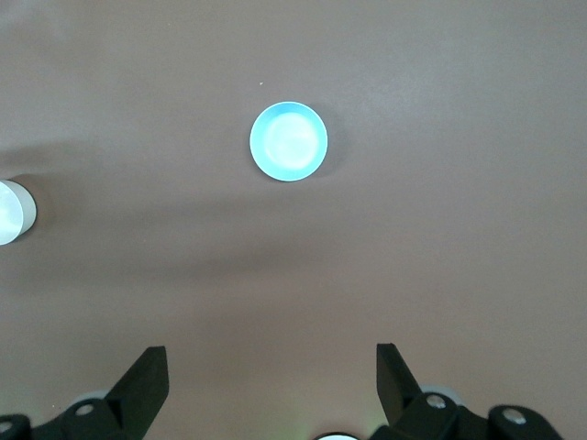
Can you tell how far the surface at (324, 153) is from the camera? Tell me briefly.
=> 55.4 cm, roughly.
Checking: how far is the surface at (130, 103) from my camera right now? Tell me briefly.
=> 59.1 cm from the camera.
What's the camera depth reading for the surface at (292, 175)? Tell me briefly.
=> It's 57.5 cm away.
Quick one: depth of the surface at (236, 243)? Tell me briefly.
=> 62.4 cm, roughly.
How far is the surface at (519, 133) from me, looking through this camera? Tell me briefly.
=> Close to 55.1 cm.
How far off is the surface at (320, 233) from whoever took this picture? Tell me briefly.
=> The camera is 61.0 cm from the surface at (320, 233).
